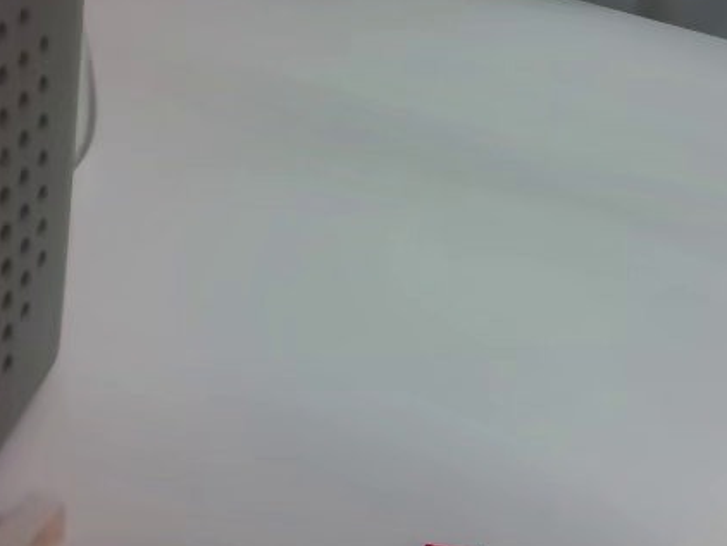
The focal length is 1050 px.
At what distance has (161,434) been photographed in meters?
0.323

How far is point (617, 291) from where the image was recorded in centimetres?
43.8

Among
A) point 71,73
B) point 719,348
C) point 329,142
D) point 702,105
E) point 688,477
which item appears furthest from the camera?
point 702,105

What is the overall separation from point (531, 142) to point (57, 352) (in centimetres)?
29.9

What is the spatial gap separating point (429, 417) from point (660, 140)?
0.292 metres

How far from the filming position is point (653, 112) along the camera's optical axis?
60.7cm

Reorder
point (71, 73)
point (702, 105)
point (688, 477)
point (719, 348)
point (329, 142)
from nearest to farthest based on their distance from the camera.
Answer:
1. point (71, 73)
2. point (688, 477)
3. point (719, 348)
4. point (329, 142)
5. point (702, 105)

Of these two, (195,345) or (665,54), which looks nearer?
(195,345)

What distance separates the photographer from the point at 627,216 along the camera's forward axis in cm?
49.6

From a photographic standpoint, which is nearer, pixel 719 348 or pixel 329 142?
pixel 719 348

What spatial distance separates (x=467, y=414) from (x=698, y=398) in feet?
0.307

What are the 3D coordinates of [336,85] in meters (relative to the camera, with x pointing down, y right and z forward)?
(-0.100, -0.014, 0.559)

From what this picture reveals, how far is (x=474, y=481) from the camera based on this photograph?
330 millimetres

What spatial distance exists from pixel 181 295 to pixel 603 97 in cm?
32.9

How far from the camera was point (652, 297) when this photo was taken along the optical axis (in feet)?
1.442

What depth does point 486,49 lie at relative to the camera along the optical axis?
2.118 feet

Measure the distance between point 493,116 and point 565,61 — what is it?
0.372 ft

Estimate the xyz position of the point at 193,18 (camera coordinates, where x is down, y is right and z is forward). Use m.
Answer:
(-0.145, -0.096, 0.600)

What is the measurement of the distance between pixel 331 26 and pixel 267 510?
38.9cm

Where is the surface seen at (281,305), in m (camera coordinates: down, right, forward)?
(0.012, -0.030, 0.388)

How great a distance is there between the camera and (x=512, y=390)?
0.371 metres

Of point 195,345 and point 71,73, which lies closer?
point 71,73

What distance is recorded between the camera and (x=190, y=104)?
511mm
